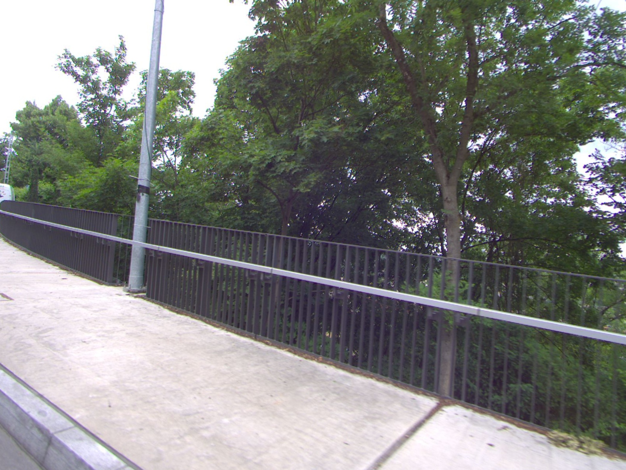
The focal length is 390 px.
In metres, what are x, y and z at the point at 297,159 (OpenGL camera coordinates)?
(-0.31, 1.44, -7.79)

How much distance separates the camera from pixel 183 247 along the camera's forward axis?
20.0 ft

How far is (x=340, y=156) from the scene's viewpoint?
8828mm

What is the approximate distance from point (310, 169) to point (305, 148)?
502mm

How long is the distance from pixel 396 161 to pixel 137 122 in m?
7.35

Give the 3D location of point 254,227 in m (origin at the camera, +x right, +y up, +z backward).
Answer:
(-1.53, 0.19, -10.33)

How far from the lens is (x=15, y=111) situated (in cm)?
4707

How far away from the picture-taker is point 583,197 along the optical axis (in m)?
13.9

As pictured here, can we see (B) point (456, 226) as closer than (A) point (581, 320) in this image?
Yes

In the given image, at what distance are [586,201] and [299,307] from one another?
32.4ft

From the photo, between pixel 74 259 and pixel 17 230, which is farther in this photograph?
pixel 17 230

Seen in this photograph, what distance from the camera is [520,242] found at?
12.2 metres

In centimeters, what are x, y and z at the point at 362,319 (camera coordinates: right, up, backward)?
(169, -275, -1298)

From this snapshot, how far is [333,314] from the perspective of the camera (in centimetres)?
1253

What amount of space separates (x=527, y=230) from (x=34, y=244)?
1370cm

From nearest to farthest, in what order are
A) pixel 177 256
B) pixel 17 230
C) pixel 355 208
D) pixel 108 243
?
pixel 177 256 < pixel 108 243 < pixel 17 230 < pixel 355 208

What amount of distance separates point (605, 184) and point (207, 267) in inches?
364

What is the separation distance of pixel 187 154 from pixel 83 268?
3431mm

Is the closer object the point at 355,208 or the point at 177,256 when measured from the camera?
the point at 177,256

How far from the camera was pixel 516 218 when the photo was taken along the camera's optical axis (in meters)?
10.4

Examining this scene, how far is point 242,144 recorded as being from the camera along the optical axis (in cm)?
862

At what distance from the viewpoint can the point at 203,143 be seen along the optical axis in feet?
32.0

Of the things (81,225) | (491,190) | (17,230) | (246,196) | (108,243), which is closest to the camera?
(108,243)
